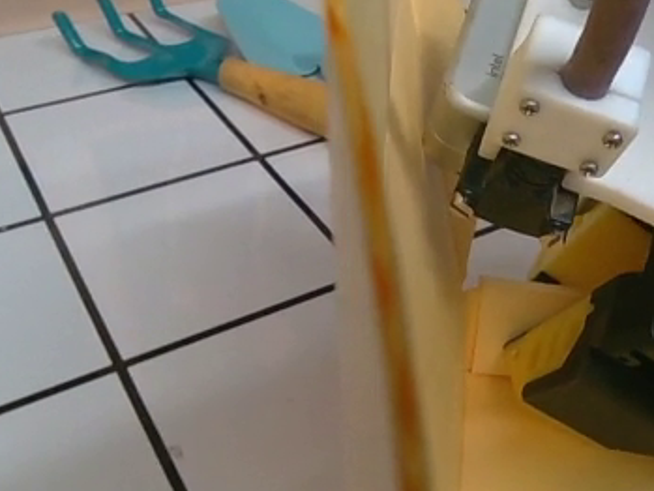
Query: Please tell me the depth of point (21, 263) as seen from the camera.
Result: 30.3 centimetres.
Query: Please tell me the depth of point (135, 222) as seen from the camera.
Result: 32.4 centimetres.
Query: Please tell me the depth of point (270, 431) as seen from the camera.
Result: 23.5 centimetres.
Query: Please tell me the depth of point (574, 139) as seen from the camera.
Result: 12.6 centimetres.
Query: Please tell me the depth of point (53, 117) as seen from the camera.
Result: 39.6 centimetres.
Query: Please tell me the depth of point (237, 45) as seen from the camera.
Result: 43.5 centimetres.
